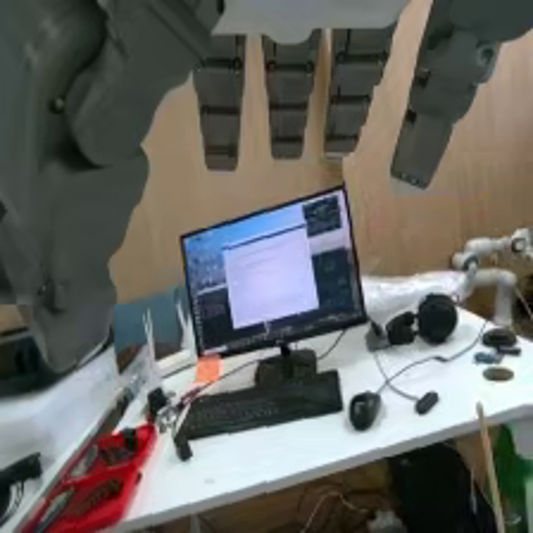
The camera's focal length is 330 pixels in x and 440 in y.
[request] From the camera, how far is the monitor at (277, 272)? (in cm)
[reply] roughly 101.7 centimetres
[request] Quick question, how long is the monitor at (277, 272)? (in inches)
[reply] roughly 21.0 inches
